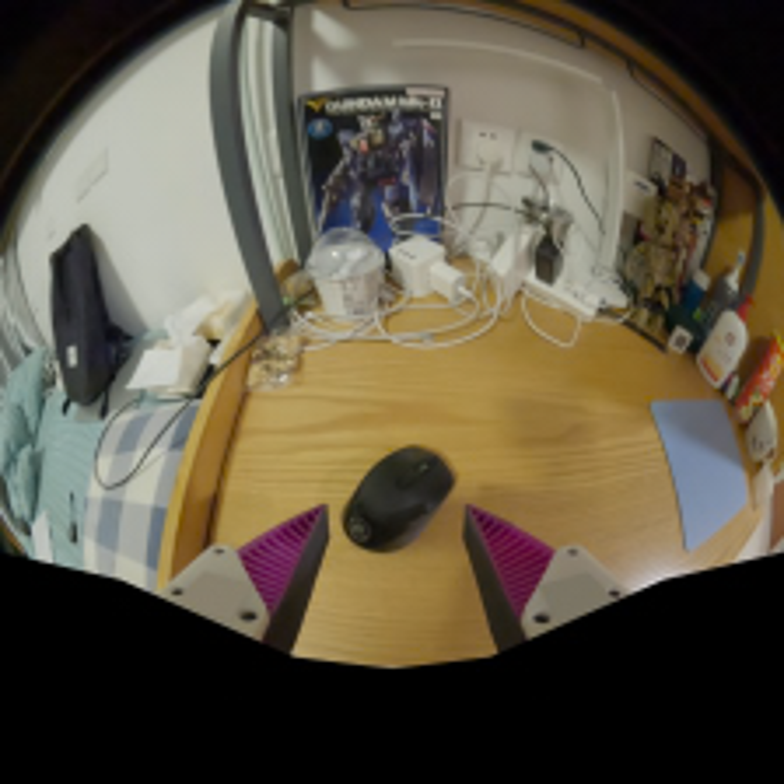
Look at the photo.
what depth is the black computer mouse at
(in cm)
22.3

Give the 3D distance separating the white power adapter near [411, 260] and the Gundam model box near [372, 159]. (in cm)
15.5

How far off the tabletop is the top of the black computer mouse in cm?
3.7

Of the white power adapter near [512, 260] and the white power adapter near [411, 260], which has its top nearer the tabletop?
white power adapter near [411, 260]

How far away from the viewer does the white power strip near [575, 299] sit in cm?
37.2

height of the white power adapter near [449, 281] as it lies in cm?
4.8

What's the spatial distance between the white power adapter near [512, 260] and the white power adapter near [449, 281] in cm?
8.9

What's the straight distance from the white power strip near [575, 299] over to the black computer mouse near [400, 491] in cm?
36.5

